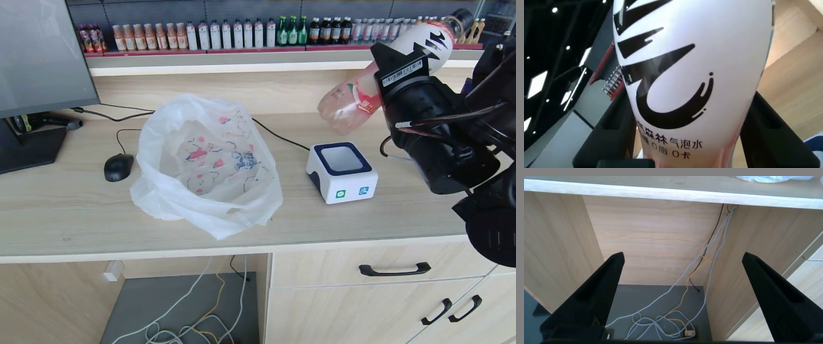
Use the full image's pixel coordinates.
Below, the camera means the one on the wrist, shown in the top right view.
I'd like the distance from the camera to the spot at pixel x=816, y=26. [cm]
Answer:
It's 42 cm away.
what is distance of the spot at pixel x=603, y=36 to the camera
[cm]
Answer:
205 cm or so.
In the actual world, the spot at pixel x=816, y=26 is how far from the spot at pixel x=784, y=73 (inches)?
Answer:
roughly 5 in
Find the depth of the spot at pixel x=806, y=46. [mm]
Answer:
Roughly 420 mm from the viewpoint.
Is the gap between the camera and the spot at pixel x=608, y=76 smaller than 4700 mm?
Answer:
yes
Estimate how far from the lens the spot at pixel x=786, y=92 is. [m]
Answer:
0.38 m from the camera.
